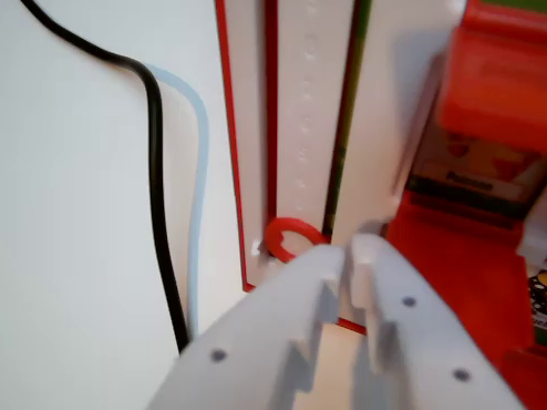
[request] How far from the camera would you say the spot at pixel 158,204 is? Tell me briefly.
[reply] Looking through the camera, the spot at pixel 158,204 is about 13.2 cm away.
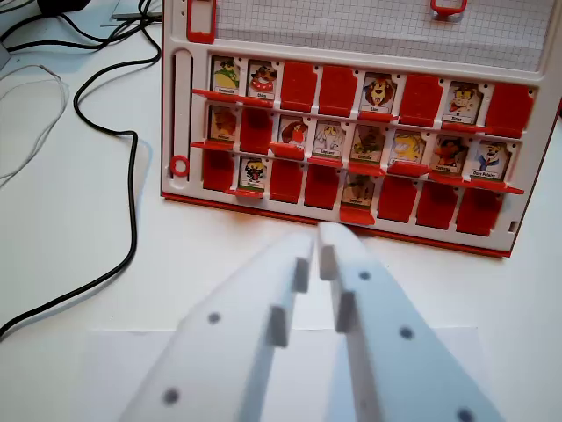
[request] How far from the camera would you say the white table at pixel 79,264 is? Tell me briefly.
[reply] Looking through the camera, the white table at pixel 79,264 is about 26.2 cm away.
